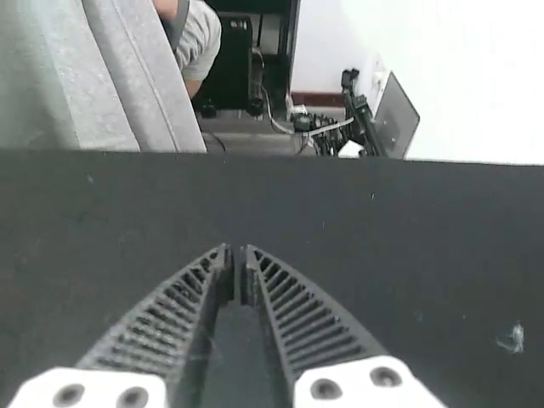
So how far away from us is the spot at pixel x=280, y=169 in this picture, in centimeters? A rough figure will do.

34 centimeters

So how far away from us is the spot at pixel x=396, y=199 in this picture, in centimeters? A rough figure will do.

32 centimeters

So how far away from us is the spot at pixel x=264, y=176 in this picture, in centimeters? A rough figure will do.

33 centimeters

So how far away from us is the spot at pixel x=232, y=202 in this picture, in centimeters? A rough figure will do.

31 centimeters

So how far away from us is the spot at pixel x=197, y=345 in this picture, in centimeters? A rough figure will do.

9 centimeters

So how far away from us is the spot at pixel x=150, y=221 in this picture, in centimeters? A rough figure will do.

29 centimeters

